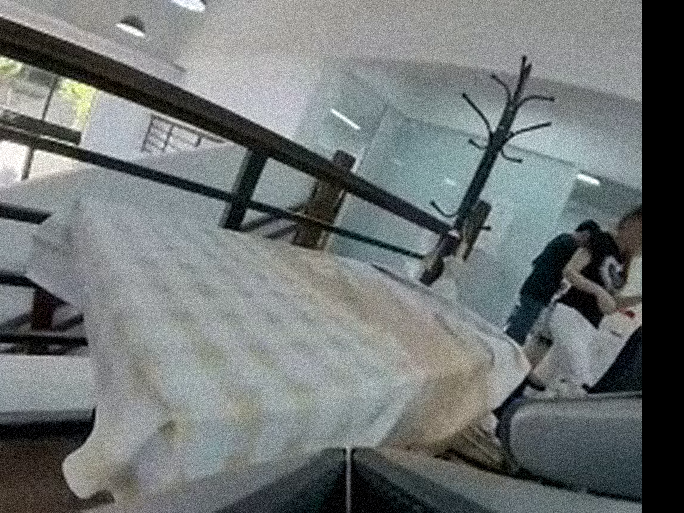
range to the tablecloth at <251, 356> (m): 0.37
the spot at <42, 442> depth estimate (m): 0.80
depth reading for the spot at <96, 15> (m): 4.48
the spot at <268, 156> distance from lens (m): 1.09
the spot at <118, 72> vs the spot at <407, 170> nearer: spot at <118, 72>
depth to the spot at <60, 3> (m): 4.05
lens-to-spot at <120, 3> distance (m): 4.61
